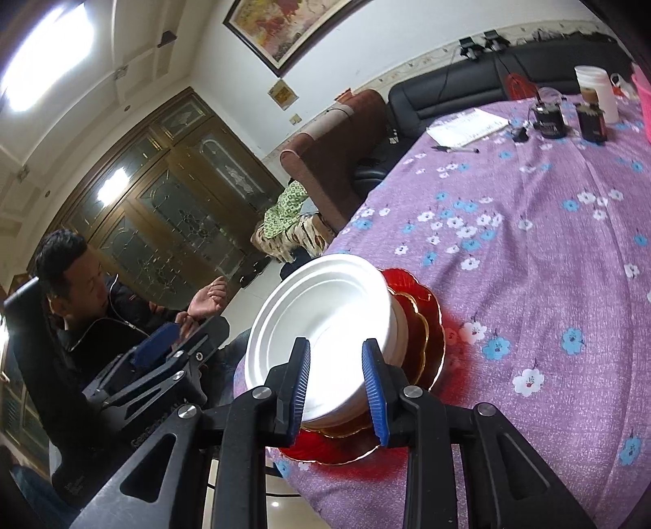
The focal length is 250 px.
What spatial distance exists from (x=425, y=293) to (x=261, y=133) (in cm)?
324.5

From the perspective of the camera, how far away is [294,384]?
86 millimetres

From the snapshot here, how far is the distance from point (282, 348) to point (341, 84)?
2193 millimetres

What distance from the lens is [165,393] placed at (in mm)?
91

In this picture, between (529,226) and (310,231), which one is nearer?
(529,226)

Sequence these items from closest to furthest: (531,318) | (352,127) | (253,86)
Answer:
(531,318) → (352,127) → (253,86)

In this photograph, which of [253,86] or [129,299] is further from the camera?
[253,86]

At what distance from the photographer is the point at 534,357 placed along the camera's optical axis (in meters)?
0.14

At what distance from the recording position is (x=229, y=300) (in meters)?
2.99

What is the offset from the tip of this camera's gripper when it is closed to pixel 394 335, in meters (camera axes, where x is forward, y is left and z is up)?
(0.032, -0.040, -0.001)

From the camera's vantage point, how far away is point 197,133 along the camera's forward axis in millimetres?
2518

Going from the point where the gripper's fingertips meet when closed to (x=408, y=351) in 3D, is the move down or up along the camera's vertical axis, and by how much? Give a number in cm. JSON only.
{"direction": "down", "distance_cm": 2.2}

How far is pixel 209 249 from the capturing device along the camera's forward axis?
2.82 m

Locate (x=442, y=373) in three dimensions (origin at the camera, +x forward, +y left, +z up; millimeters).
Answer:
(190, -95, -80)

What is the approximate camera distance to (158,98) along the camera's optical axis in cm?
205.8

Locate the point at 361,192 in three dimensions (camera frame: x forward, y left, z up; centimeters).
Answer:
(145.5, -17.4, 53.3)

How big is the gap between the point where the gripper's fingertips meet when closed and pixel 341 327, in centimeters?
11.2

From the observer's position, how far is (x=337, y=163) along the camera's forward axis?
4.464 ft

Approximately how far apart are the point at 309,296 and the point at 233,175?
326.7 cm

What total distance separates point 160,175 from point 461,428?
3.38m

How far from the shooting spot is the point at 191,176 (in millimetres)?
2568

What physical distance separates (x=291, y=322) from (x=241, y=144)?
11.414 ft

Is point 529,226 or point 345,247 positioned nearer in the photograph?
point 529,226

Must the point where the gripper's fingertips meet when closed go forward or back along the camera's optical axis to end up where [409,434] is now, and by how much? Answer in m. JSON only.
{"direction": "back", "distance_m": 0.065}

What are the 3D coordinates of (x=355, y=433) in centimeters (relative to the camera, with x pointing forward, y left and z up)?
(17.5, -1.9, -12.4)

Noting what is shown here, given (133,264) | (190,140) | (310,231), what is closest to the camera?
(310,231)

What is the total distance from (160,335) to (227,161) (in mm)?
3344
